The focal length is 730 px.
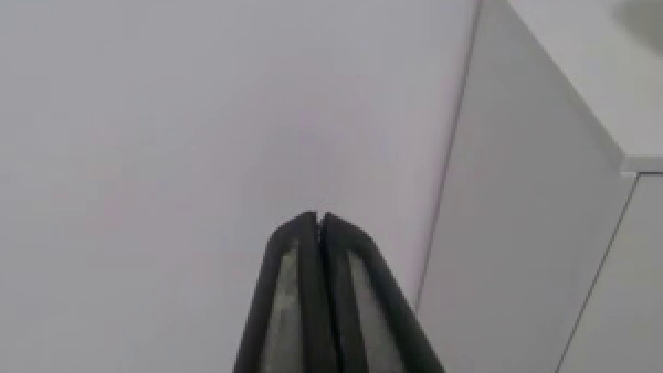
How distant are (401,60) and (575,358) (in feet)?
1.08

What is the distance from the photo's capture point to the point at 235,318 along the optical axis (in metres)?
0.82

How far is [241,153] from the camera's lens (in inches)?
29.09

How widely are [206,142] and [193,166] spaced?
1.25 inches

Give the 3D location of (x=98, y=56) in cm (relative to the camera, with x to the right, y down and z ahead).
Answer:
(-21.9, -12.1, 66.4)

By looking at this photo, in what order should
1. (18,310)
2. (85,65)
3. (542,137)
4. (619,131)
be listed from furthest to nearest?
(18,310)
(85,65)
(542,137)
(619,131)

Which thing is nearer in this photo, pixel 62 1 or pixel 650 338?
pixel 650 338

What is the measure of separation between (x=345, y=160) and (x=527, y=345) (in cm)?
28.3

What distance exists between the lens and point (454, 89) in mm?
731

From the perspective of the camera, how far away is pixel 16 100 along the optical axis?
2.204 ft

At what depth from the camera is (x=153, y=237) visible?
77.6cm

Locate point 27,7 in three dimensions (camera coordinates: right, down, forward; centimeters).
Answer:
(-27.2, -15.9, 63.1)

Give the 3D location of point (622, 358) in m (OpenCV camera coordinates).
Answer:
(0.204, 0.123, 0.519)

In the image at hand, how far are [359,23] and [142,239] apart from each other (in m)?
0.32

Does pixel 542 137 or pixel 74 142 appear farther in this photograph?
pixel 74 142

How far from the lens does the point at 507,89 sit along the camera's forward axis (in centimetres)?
61.0

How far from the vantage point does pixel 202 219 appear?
0.77 m

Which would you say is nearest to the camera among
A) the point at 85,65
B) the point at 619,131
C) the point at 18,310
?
the point at 619,131

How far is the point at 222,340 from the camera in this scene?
868 mm

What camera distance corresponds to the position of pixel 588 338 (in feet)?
1.64

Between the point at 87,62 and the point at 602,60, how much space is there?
1.435 feet

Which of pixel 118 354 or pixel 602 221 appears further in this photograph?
pixel 118 354

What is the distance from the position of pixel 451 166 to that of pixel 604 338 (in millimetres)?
286
